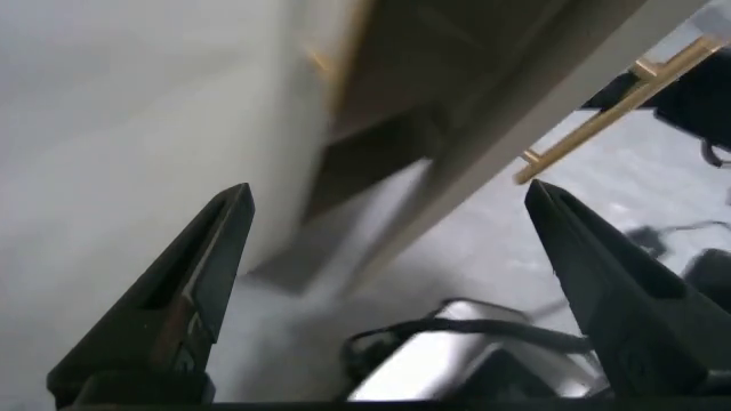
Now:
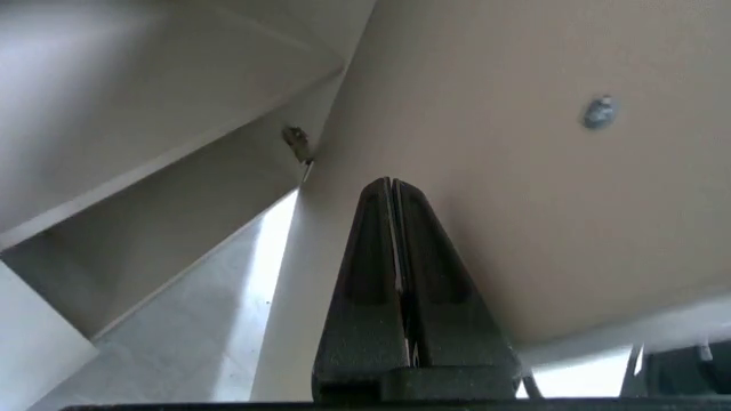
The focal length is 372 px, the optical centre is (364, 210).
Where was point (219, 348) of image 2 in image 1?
[358, 274]
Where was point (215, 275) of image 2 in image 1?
[360, 219]
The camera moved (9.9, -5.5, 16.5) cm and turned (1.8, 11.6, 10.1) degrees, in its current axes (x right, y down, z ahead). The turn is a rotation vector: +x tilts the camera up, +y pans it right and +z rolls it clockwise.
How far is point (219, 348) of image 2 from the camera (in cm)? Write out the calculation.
Match in image 1: (358, 274)
Lens distortion: small
With the camera's turn undone = (358, 274) rotated by (-1.8, -11.6, -10.1) degrees = (294, 294)
Shift in x = 294 - 219 = 75 px
Pixels from centre = 294 - 364 = -70 px
Depth = (focal length · move right - pixels from centre · move ahead) / shift = (372 · 9.9 - (-70) · 16.5) / 75 = (3682.8 - (-1155)) / 75 = 4837.8 / 75 = 64.5 cm
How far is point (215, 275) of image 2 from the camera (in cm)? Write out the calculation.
Match in image 1: (360, 219)
Lens distortion: small
With the camera's turn undone = (360, 219) rotated by (-1.8, -11.6, -10.1) degrees = (287, 238)
Shift in x = 287 - 215 = 72 px
Pixels from centre = 287 - 364 = -77 px
Depth = (focal length · move right - pixels from centre · move ahead) / shift = (372 · 9.9 - (-77) · 16.5) / 72 = (3682.8 - (-1270.5)) / 72 = 4953.3 / 72 = 68.8 cm
